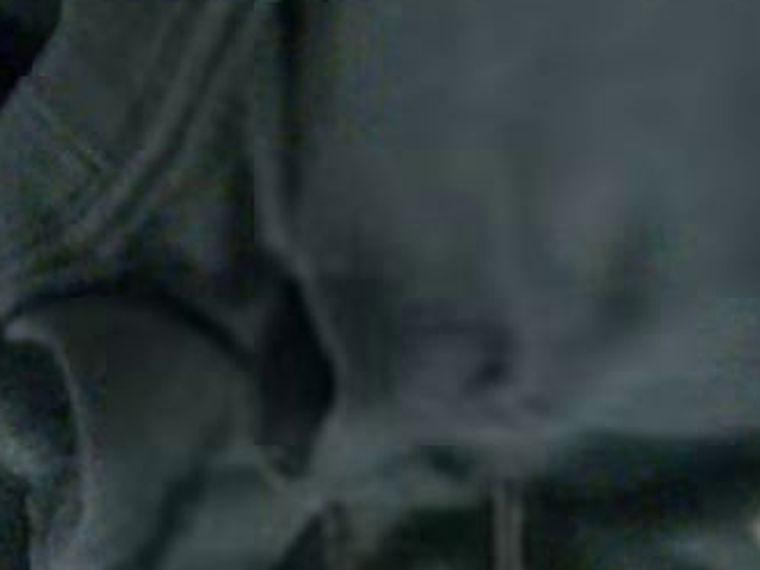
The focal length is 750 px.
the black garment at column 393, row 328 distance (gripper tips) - 0.047 m
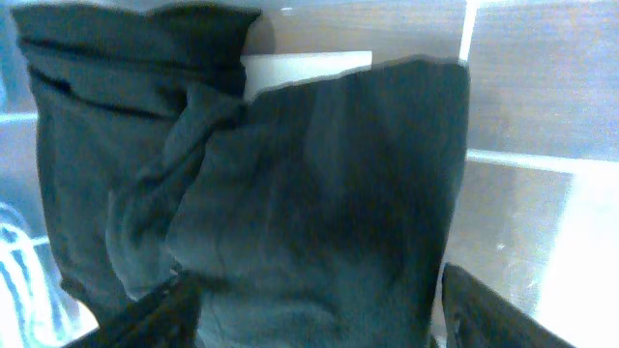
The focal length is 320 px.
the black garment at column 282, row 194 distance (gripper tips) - 0.037 m
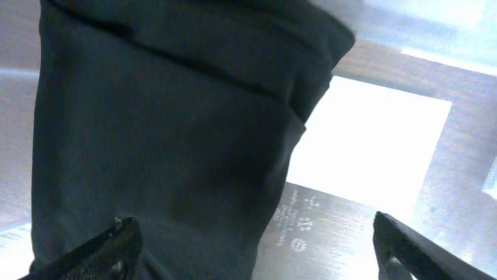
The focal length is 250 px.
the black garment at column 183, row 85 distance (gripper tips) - 0.097 m
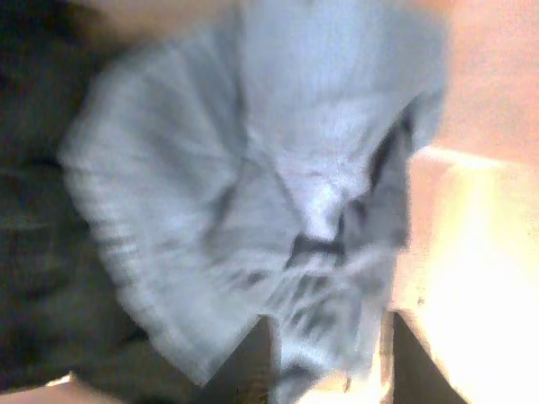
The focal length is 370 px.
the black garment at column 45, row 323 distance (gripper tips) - 0.190 m
